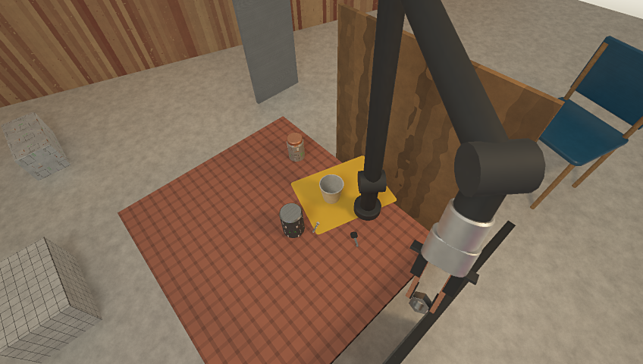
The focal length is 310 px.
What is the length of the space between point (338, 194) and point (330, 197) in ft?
0.10

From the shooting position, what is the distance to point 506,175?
14.60 inches

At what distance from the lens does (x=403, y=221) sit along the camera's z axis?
1.07 m

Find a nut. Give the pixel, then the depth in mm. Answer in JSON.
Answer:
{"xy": [421, 299], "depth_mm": 543}

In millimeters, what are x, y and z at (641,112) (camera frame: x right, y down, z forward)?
(1671, -362, 1622)

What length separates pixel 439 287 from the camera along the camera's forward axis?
171.0 centimetres

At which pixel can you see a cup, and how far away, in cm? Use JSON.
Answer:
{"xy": [331, 186], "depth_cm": 114.2}

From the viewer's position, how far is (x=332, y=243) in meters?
1.03

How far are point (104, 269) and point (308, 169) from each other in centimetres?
147.6

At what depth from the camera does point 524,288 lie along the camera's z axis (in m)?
1.70

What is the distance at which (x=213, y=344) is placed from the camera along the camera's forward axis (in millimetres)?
855

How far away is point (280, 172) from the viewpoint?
4.000ft

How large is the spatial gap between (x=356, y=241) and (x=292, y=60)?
209.3cm

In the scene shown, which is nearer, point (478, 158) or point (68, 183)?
point (478, 158)

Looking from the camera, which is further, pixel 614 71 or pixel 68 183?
pixel 68 183

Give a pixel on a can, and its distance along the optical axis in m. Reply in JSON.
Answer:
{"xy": [292, 220], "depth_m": 0.960}

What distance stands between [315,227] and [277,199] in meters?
0.19

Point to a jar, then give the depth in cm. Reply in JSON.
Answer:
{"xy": [296, 146], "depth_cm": 117.9}

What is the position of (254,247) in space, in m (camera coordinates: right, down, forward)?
(-0.222, 0.217, 1.028)

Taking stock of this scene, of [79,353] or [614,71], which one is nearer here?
[79,353]

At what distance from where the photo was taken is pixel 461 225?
426 mm
